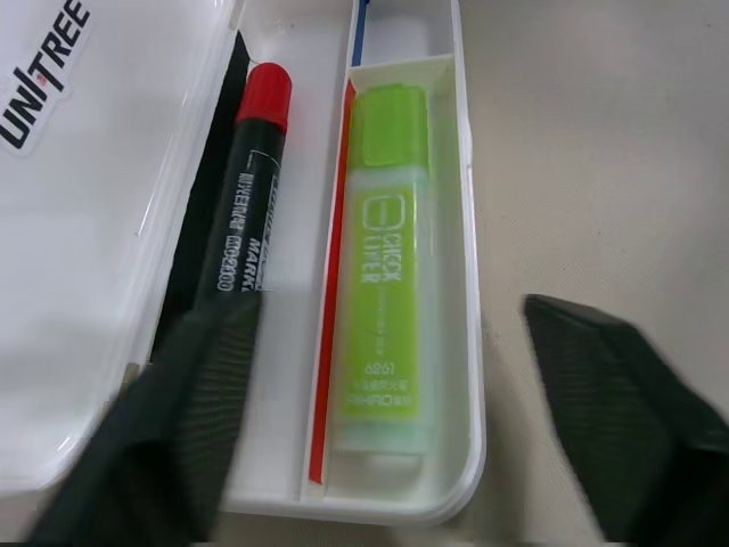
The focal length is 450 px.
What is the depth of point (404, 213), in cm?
11.9
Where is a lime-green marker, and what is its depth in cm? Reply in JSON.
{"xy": [383, 396], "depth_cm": 10.0}
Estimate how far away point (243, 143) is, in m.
0.13
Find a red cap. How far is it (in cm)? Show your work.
Pixel: (267, 97)
Endpoints: (245, 90), (289, 100)
Apparent size = sqrt((289 - 245)^2 + (100 - 90)^2) = 45 px
Real size: about 1.4 cm
Depth = focal length * real size / apparent size = 450 * 1.4 / 45 = 14.0 cm
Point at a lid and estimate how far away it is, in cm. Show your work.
Pixel: (388, 137)
Endpoints: (351, 126), (427, 126)
Apparent size = 427 - 351 = 76 px
Real size: about 2.3 cm
Depth = focal length * real size / apparent size = 450 * 2.3 / 76 = 13.6 cm
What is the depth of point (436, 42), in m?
0.16
